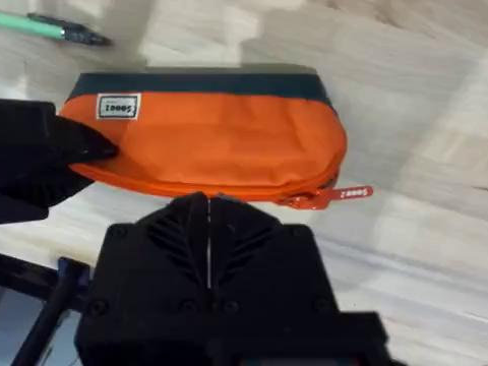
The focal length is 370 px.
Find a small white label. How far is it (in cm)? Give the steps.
Pixel: (117, 106)
Edge pixels: (97, 106), (139, 106)
Span in pixels = 139 − 97 = 42 px
True span ≈ 3.4 cm
Depth = focal length × true span / span in pixels = 370 × 3.4 / 42 = 30.0 cm
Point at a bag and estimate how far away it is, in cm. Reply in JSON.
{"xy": [235, 135], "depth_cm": 26.4}
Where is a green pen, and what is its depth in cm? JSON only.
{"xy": [38, 24], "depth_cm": 29.8}
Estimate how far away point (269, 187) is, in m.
0.253
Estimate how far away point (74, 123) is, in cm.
25.2
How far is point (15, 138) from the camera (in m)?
0.216
